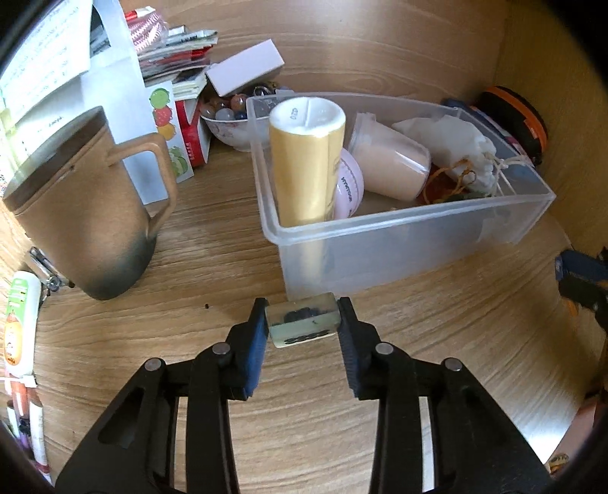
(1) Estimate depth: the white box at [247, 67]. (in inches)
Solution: About 6.6 inches.
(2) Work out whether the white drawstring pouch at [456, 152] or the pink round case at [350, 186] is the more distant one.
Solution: The white drawstring pouch.
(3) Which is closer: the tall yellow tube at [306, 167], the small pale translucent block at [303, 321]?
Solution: The tall yellow tube.
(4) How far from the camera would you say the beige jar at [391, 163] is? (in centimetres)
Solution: About 15.4 centimetres.
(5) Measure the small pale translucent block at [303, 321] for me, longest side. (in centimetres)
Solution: About 3.3 centimetres.
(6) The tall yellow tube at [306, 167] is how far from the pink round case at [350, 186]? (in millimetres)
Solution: About 66 millimetres.
